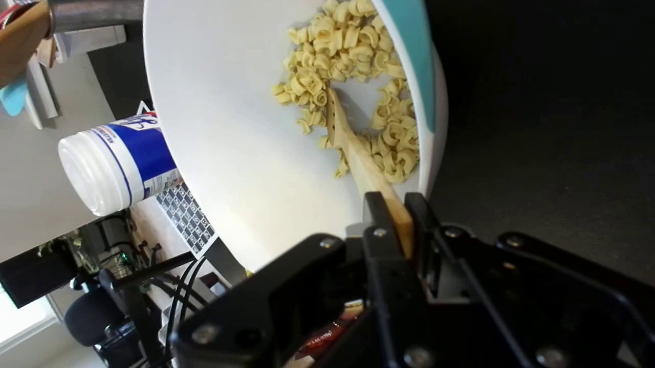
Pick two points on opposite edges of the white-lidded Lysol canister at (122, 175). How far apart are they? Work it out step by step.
Actual span ≈ 10.3 cm
Opposite edges: (102, 125), (134, 204)
Span in pixels = sqrt((134 - 102)^2 + (204 - 125)^2) = 85 px
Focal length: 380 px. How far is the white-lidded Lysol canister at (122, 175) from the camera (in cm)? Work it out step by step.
Depth = focal length * actual span / span in pixels = 380 * 10.3 / 85 = 46.0 cm
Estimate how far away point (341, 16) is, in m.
0.33
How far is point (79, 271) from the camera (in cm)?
373.1
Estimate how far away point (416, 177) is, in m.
0.34
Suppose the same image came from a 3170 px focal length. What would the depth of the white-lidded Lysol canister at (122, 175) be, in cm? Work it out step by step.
Depth = focal length * actual span / span in pixels = 3170 * 10.3 / 85 = 384.1 cm
